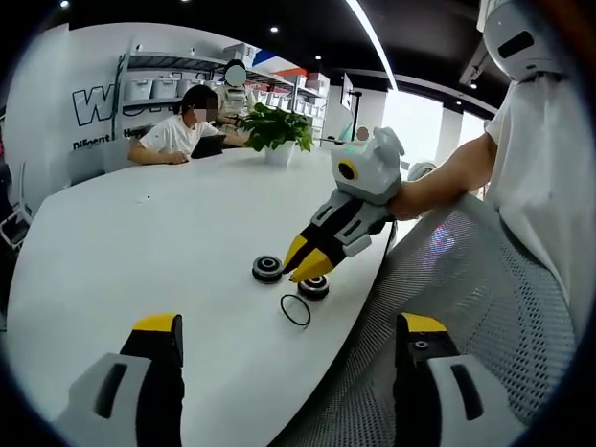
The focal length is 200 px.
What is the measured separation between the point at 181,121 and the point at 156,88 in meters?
1.290

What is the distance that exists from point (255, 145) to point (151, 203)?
0.604 m

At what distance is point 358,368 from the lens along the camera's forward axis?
17.0cm

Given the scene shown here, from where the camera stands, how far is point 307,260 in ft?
0.727

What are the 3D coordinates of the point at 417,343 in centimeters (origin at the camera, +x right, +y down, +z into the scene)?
(5.6, 5.6, 7.0)

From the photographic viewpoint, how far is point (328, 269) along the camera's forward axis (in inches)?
8.67

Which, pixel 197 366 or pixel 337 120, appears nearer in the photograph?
pixel 197 366

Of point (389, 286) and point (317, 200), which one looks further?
point (317, 200)

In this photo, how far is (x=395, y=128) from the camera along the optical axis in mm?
4727

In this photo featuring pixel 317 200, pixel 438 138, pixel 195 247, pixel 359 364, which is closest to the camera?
pixel 359 364

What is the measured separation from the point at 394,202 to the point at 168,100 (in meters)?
2.390

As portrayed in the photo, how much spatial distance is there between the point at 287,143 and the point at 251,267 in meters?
0.767

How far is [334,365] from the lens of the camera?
18.6 centimetres

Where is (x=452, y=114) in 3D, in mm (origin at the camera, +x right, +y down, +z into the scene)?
(4248, -3015, 3712)

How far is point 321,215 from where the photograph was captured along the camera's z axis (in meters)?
0.262

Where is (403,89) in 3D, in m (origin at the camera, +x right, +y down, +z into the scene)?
(2.967, -3.771, 4.172)

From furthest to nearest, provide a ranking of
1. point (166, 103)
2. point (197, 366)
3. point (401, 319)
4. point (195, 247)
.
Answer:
point (166, 103) > point (195, 247) > point (197, 366) > point (401, 319)

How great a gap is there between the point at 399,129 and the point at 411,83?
1434 millimetres

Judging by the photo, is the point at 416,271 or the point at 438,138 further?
the point at 438,138

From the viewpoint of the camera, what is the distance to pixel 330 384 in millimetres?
161

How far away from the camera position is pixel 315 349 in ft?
0.617

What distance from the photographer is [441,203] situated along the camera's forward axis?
0.892ft

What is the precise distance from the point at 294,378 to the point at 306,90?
4.495m
